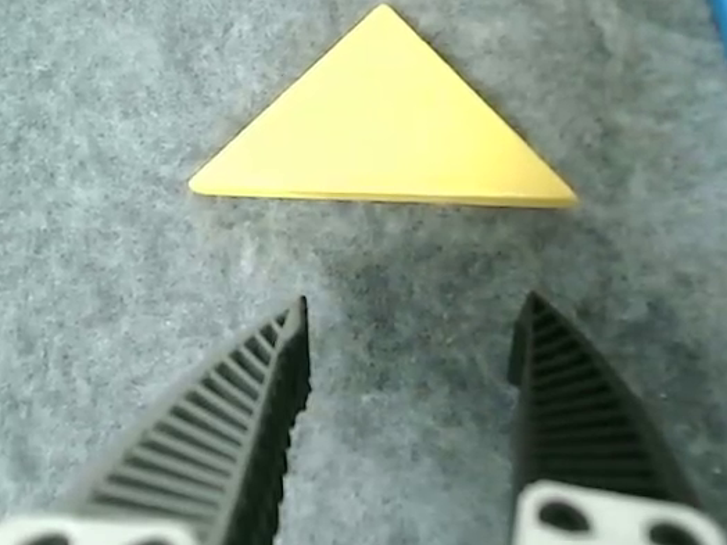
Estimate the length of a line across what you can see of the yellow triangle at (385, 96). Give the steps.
Actual span ≈ 4.4 cm
Endpoints: (382, 199), (389, 5)
Apparent span = √((389 - 382)² + (199 - 5)²) = 194 px
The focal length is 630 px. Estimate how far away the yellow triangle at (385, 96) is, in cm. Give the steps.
Depth = focal length × actual span / apparent span = 630 × 4.4 / 194 = 14.3 cm
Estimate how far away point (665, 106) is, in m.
0.128
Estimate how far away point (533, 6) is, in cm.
13.7
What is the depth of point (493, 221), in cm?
13.2
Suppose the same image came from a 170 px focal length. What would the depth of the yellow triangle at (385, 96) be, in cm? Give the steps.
Depth = focal length × actual span / apparent span = 170 × 4.4 / 194 = 3.9 cm
